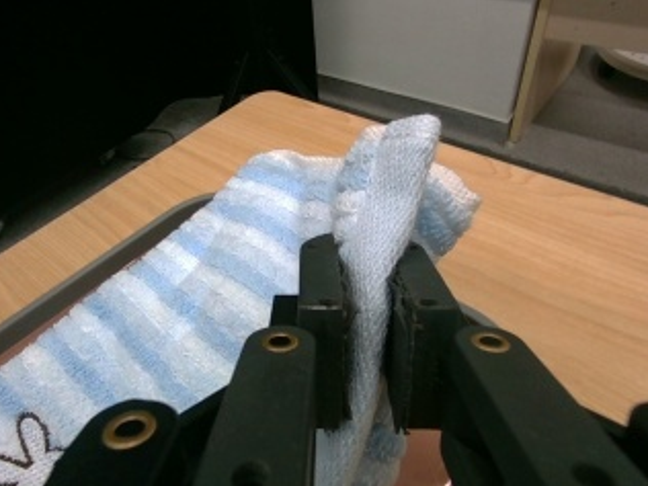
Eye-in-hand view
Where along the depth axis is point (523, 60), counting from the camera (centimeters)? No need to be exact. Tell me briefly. Along the camera's viewing axis, point (523, 60) is 120cm out.
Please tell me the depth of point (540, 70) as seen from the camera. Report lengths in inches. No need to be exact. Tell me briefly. The depth of point (540, 70) is 49in.
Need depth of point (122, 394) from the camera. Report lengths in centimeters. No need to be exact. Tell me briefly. In camera coordinates, point (122, 394) has a depth of 11cm.
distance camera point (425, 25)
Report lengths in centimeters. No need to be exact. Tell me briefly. The range from the camera to point (425, 25) is 127cm.
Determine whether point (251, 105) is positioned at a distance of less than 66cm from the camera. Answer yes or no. Yes
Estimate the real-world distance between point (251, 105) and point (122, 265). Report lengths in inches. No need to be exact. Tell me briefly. Measured point to point, point (251, 105) and point (122, 265) are 12in apart.
